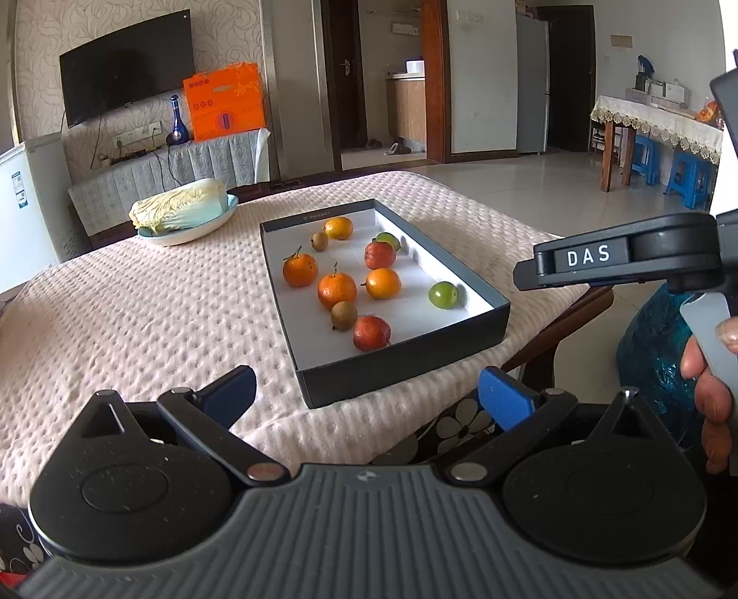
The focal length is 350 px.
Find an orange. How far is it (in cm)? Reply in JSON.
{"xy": [383, 284], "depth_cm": 33.0}
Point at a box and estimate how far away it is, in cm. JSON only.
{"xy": [429, 337], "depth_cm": 23.7}
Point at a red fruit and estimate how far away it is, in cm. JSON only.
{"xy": [372, 333], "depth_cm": 27.1}
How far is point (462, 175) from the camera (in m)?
2.442
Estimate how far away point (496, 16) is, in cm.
210.6
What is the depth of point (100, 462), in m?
0.048
